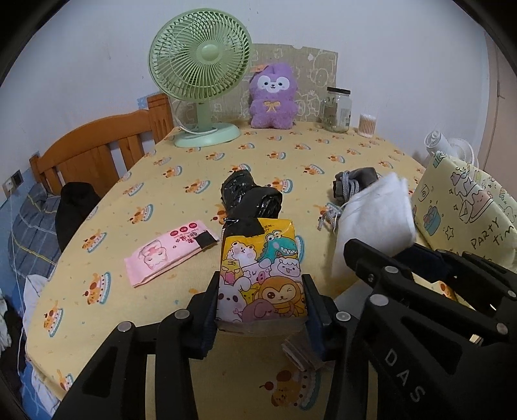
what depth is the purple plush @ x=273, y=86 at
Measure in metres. 0.454 m
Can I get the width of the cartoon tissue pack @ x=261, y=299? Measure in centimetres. 4.4 cm
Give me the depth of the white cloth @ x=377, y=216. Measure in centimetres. 10.9 cm
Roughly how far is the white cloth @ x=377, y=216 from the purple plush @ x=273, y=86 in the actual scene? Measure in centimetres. 51.6 cm
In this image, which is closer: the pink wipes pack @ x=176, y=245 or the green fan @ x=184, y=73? The pink wipes pack
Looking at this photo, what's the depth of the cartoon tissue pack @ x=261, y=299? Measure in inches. 3.8 in
